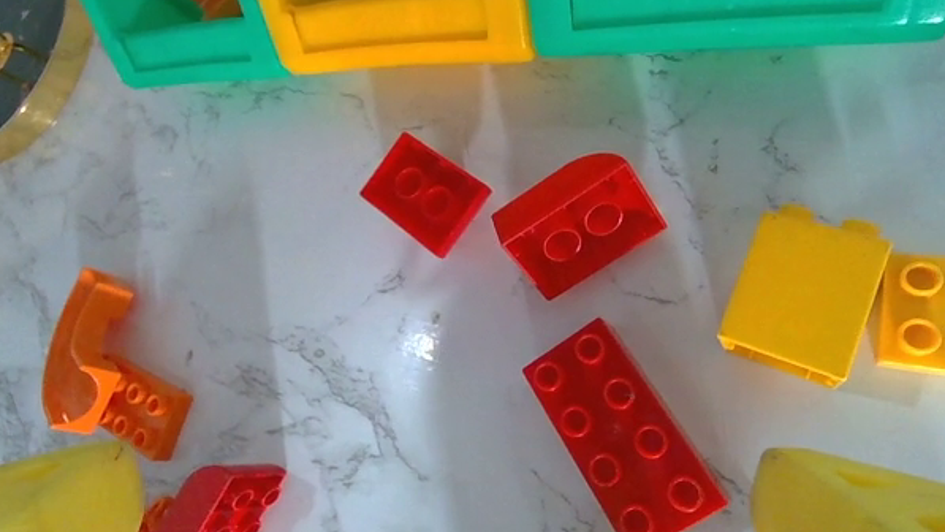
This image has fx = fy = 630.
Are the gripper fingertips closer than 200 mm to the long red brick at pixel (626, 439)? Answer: Yes
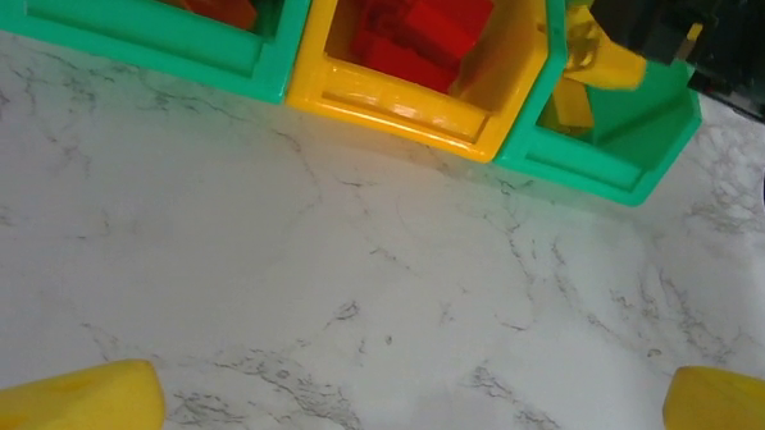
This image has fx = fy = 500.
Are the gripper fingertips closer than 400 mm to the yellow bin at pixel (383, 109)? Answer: Yes
